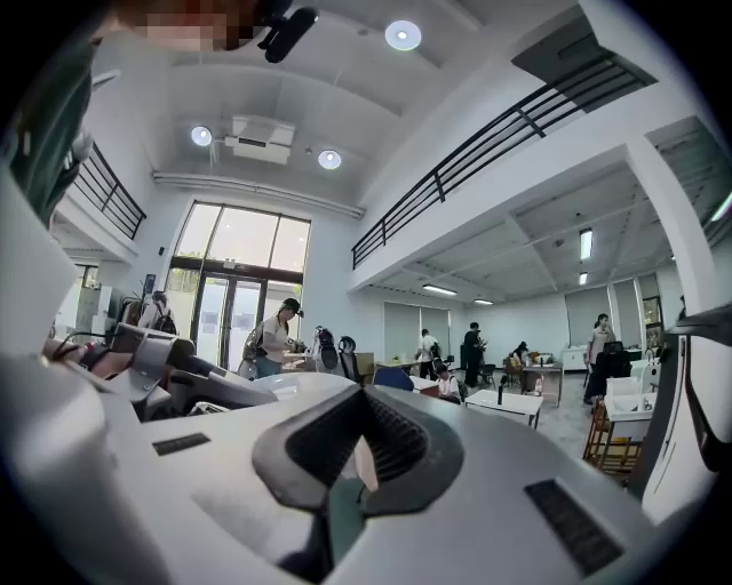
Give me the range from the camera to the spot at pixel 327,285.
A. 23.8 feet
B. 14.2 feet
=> B.
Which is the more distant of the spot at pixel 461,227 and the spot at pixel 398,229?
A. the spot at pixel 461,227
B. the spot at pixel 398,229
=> B.
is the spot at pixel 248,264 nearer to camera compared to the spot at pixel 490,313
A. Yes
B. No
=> A.
